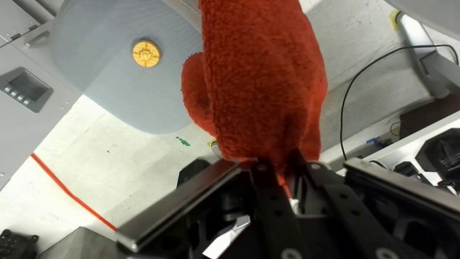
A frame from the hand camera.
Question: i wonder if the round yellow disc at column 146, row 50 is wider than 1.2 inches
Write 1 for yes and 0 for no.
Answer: 1

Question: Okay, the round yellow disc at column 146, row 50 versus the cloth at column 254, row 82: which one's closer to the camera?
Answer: The cloth.

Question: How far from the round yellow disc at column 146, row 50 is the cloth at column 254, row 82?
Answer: About 0.66 metres.

